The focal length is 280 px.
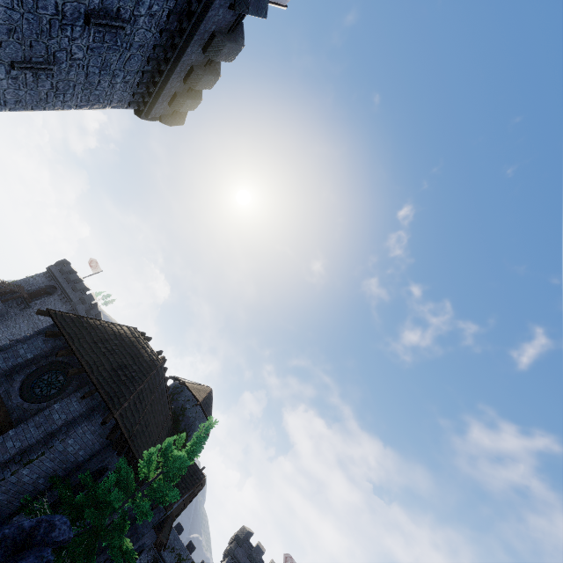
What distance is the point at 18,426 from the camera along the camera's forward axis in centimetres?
1105

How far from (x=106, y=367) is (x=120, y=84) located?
1525 cm

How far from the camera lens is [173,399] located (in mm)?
24672

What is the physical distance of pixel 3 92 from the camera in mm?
13156

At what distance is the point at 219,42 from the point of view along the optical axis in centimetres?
1409

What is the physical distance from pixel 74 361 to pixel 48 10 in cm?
1419

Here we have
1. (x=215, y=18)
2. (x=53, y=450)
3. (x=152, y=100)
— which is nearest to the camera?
(x=53, y=450)

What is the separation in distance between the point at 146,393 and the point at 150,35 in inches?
690

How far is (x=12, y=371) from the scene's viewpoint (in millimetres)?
12633

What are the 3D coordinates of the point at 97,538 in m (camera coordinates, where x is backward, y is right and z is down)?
(-11.45, -7.49, 10.46)

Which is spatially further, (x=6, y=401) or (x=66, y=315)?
(x=66, y=315)

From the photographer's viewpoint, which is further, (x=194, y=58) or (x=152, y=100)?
(x=152, y=100)

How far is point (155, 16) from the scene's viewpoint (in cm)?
1226

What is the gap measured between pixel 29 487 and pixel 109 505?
3.20 meters

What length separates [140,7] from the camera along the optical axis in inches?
456

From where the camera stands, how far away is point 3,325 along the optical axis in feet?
133

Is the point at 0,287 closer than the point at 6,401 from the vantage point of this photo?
No

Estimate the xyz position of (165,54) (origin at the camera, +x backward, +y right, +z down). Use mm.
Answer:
(-14305, -5878, -11556)

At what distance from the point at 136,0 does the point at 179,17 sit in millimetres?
1918

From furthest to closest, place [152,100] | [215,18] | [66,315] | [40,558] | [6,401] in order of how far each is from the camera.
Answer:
[152,100] → [66,315] → [215,18] → [6,401] → [40,558]

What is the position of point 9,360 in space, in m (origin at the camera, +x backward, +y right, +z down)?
(-12.65, -12.23, 3.54)

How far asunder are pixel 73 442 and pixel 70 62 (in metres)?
16.9

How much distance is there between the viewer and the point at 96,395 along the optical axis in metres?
12.4
